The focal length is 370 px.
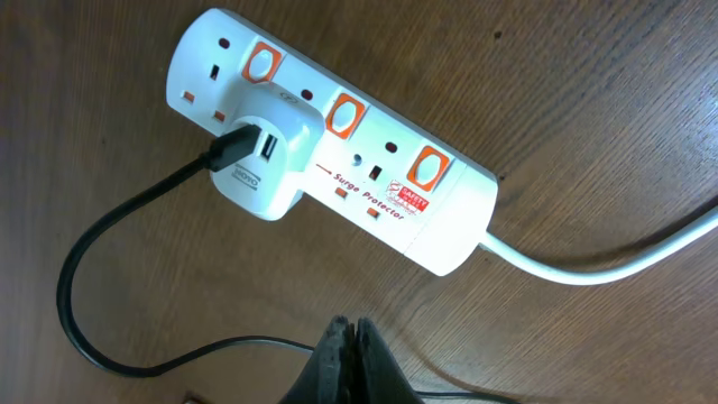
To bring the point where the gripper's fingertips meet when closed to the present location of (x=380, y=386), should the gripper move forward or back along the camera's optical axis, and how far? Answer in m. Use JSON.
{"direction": "back", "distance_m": 0.035}

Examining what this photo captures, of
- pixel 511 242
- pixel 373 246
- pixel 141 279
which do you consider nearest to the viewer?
pixel 511 242

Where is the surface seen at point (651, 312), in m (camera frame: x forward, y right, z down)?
(0.223, 0.183, 0.069)

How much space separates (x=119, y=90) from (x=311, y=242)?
18.0 cm

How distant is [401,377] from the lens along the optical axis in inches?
2.42

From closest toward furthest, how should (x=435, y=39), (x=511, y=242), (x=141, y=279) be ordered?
1. (x=435, y=39)
2. (x=511, y=242)
3. (x=141, y=279)

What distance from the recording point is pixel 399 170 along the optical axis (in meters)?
0.202

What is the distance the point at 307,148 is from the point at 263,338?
0.657ft

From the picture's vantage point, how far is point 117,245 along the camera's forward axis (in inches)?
12.72

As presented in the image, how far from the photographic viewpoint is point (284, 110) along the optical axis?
176mm

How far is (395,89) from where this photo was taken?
0.214 meters

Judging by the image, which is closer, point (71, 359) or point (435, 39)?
point (435, 39)

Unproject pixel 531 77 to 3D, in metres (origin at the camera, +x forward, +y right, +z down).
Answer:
(0.194, 0.094, -0.066)

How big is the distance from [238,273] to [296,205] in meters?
0.086

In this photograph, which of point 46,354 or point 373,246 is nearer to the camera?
point 373,246

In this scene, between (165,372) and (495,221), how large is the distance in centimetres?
35.6

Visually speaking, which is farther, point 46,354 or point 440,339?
point 46,354

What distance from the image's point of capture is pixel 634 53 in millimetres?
178

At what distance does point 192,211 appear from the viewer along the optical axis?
287mm

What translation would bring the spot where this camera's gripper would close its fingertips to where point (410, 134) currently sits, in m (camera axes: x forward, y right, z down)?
(0.104, 0.030, -0.071)

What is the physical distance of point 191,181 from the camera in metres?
0.276

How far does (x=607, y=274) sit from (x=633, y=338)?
61mm

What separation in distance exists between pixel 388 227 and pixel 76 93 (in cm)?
25.9

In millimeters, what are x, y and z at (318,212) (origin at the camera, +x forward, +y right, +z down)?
(257, -26, 8)

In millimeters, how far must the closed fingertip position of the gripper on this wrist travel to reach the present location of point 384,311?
186

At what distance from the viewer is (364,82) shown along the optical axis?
216 millimetres

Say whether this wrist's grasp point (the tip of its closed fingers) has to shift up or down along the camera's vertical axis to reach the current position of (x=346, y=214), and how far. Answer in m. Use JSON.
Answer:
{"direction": "up", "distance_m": 0.026}
